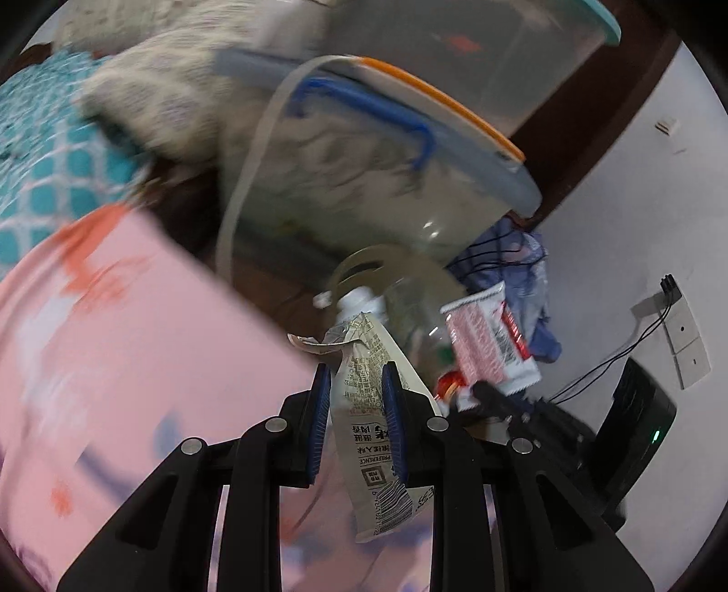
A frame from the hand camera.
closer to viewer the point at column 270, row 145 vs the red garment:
red garment not found
the point at column 247, row 276 vs the point at column 274, row 217 closest:
point at column 274, row 217
pixel of the red-and-white wrapper:
column 487, row 346
the point at column 571, row 392 or the bin at column 386, row 263 nearer camera:
bin at column 386, row 263
